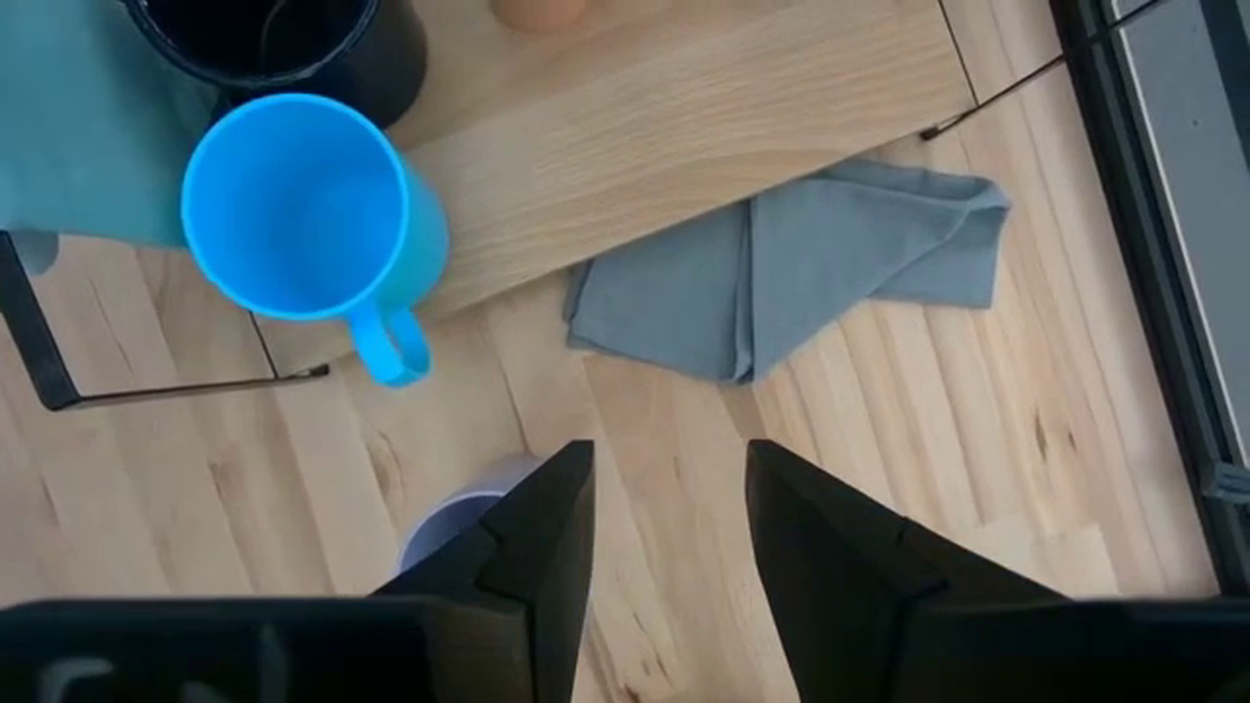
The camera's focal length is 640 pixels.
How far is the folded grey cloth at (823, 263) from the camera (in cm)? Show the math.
Real size: about 26.4 cm
Opposite edges: (573, 345), (1008, 204)
Size in the image = sqrt((1008 - 573)^2 + (345 - 204)^2) = 457 px
Depth = focal length * real size / size in the image = 640 * 26.4 / 457 = 37.0 cm
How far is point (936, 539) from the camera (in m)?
0.072
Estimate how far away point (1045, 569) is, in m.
0.398
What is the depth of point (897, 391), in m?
0.390
